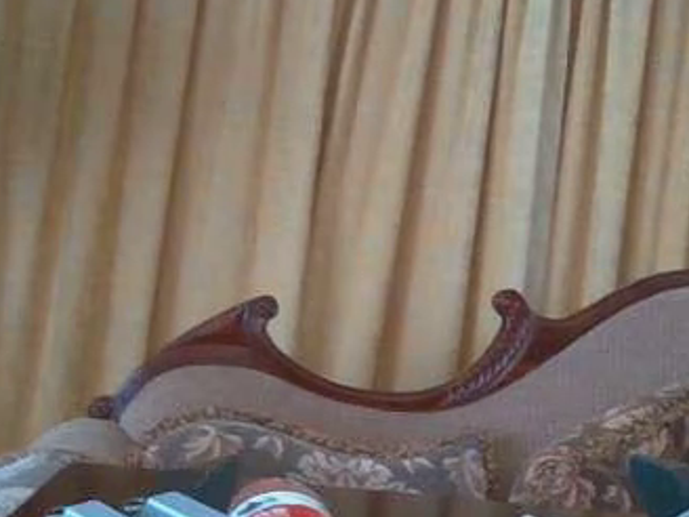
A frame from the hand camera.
Question: Tell me which of the spot at pixel (53, 242) and the spot at pixel (253, 450) is more distant from the lens.
Answer: the spot at pixel (53, 242)

Question: Tell me which of the spot at pixel (335, 120) and the spot at pixel (143, 389) is more distant from the lens.
Answer: the spot at pixel (335, 120)

Question: Next, the distance between the spot at pixel (395, 303) and the spot at pixel (431, 76).
Answer: roughly 0.67m

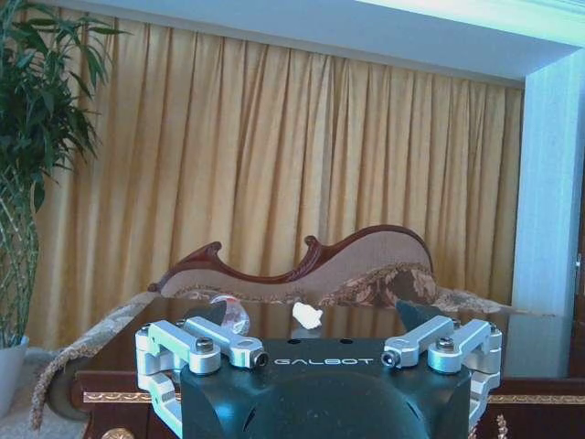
Question: Tell me which of the spot at pixel (5, 285) and the spot at pixel (505, 222) is more distant from the lens.
Answer: the spot at pixel (505, 222)

Question: Next, the distance between the spot at pixel (94, 280) and the spot at pixel (505, 222).
Answer: roughly 3.24m

